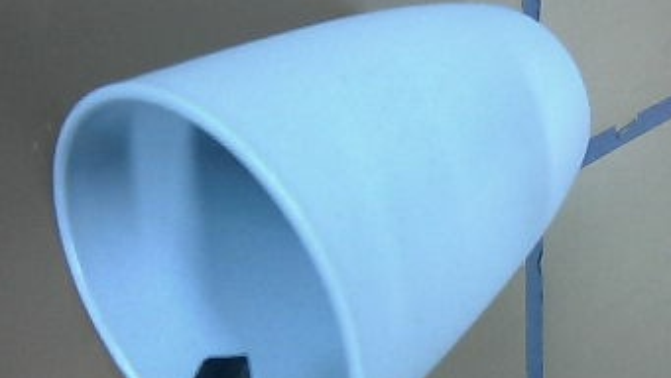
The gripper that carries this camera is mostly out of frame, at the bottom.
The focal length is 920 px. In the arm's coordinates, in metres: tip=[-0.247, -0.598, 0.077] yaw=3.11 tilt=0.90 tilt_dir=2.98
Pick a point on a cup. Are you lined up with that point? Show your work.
Cup: at (309, 201)
Going straight down, the gripper lands at: (435, 344)
Offset right in the image ≈ -0.025 m
Offset up in the image ≈ 0.035 m
Image right, in the arm's axes = (cos(yaw), sin(yaw)) = (cos(3.11), sin(3.11)) = (-1.000, 0.032)
Image up, in the arm's axes = (-sin(yaw), cos(yaw)) = (-0.032, -1.000)
Move = offset right × image right + offset up × image up = -0.025 × (-1.000, 0.032) + 0.035 × (-0.032, -1.000) = (0.024, -0.036) m
New position = tip + move = (-0.247, -0.598) + (0.024, -0.036) = (-0.223, -0.634) m
Distance to move = √(0.024² + (-0.036)²) = 0.043 m
Lined up (within 0.02 m)? 0.043 ≥ 0.02, so no
